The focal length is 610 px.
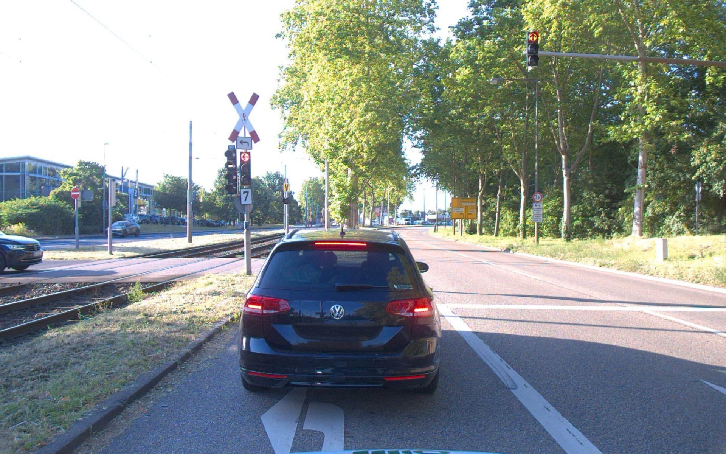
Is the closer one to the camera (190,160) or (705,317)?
(705,317)

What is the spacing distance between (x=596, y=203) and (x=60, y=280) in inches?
1746

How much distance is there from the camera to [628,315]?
1074 centimetres

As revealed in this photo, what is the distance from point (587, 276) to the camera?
19150mm

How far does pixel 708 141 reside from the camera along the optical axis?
3510 cm

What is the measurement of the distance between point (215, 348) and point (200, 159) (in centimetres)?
3715

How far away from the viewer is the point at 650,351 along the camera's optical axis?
7641 mm

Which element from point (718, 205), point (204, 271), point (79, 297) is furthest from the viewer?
point (718, 205)

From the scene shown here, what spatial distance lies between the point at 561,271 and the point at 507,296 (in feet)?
27.5

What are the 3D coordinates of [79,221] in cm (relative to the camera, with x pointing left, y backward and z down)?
(3277, -6908, -18)

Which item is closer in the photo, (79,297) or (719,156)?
(79,297)

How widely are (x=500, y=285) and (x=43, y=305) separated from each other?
34.4 feet

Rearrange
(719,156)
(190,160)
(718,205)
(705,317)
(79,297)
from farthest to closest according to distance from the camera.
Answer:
(190,160), (718,205), (719,156), (79,297), (705,317)

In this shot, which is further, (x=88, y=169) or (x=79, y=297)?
(x=88, y=169)

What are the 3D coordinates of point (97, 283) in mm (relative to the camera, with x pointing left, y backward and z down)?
(6743, -15168, 1420)

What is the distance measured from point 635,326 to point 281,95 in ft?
170

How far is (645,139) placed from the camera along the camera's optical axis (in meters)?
31.3

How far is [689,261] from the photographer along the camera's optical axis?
66.7 ft

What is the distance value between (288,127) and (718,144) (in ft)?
137

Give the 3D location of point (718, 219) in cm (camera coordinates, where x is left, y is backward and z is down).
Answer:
(-2043, -3570, -23)

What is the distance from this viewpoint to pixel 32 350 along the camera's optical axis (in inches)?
271

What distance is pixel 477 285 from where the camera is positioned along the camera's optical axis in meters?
15.7

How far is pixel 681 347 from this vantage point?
7.92m
